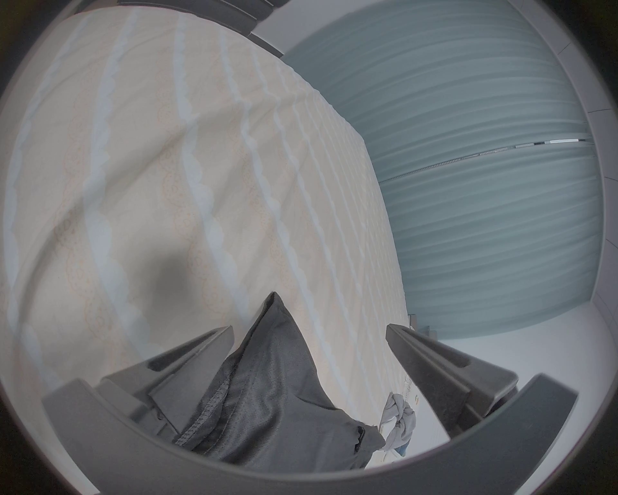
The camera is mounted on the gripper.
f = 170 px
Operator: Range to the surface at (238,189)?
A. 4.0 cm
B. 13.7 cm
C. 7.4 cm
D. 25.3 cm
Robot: B. 13.7 cm
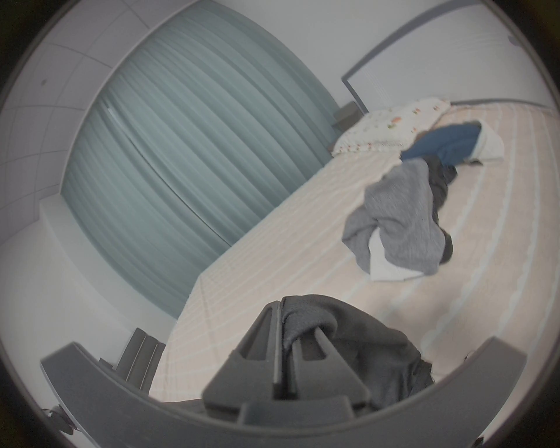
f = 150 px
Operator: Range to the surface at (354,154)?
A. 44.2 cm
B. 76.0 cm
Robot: B. 76.0 cm
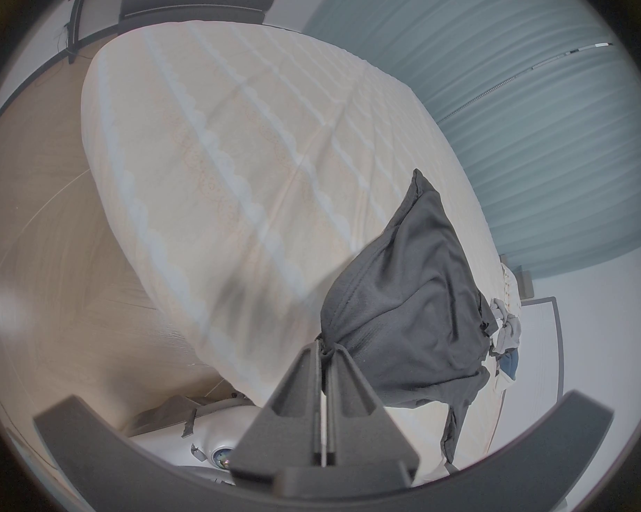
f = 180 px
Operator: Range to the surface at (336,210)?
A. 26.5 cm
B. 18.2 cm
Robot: B. 18.2 cm
